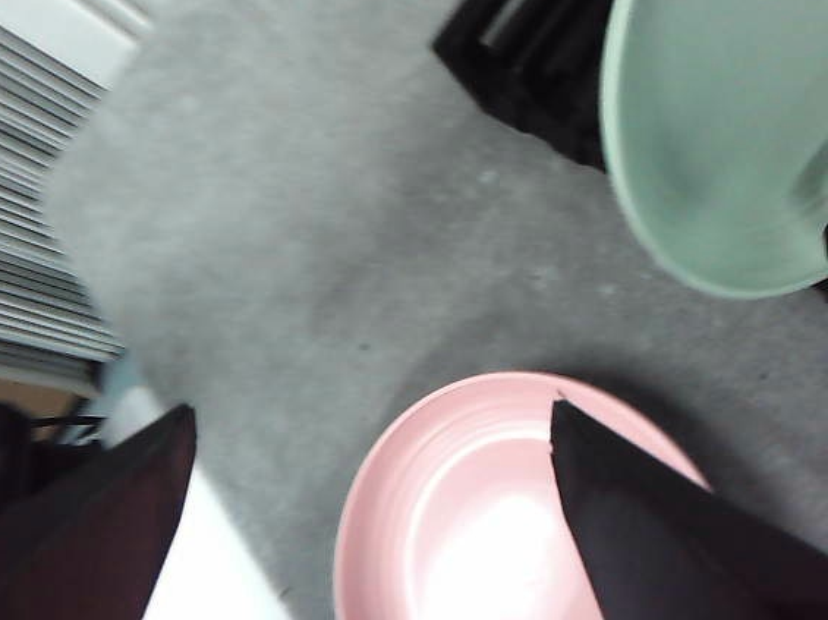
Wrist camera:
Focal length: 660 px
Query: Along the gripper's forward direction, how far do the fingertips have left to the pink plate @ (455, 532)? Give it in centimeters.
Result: 17.6 centimeters ahead.
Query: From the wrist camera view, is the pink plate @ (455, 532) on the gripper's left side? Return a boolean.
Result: false
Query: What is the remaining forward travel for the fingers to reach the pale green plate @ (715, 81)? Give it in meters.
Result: I'd say 0.157 meters.
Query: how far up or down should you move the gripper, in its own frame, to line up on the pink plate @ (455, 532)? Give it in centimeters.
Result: For the arm to point straight at the pink plate @ (455, 532), its up/down shift in gripper coordinates is 19.1 centimeters down.
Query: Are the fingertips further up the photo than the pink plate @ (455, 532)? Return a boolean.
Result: True.
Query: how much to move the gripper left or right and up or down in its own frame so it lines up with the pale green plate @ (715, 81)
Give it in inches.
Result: Shift 5.1 inches to the right and 1.8 inches up.
